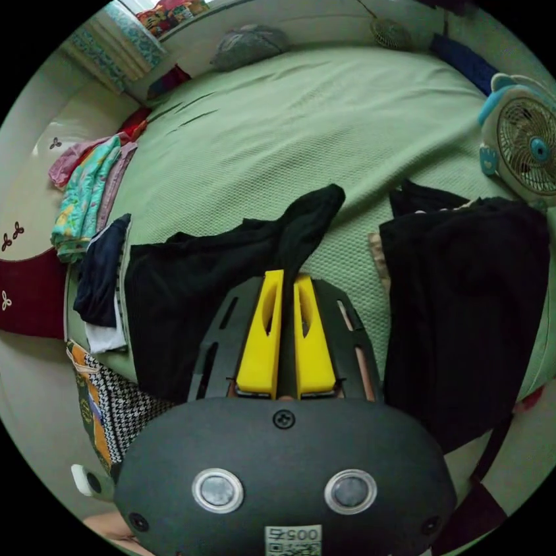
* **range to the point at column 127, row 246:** 0.447 meters
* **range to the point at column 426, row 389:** 0.134 meters
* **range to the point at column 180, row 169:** 0.434 meters
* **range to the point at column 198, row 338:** 0.320 meters
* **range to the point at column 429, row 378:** 0.135 meters
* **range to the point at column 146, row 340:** 0.369 meters
